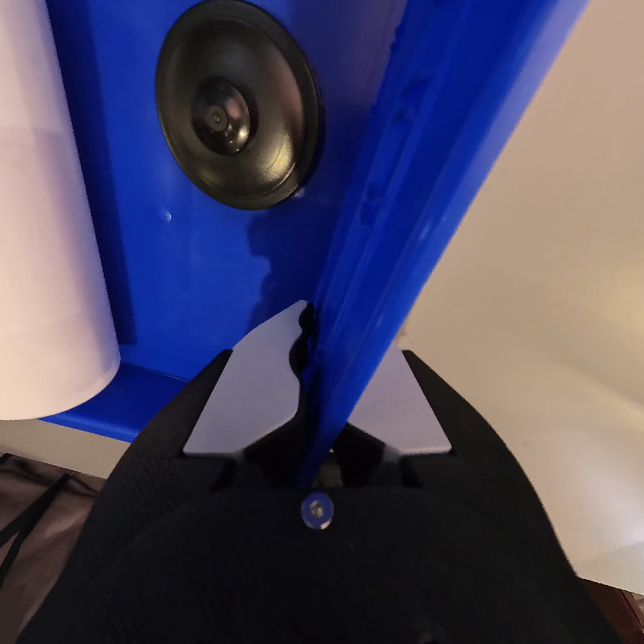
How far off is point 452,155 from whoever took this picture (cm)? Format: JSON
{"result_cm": 4.4}
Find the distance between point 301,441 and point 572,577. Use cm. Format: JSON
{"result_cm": 5.8}
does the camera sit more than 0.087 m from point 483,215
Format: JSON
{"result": true}
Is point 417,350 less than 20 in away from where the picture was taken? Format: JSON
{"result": true}
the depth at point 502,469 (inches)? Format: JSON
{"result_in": 2.4}
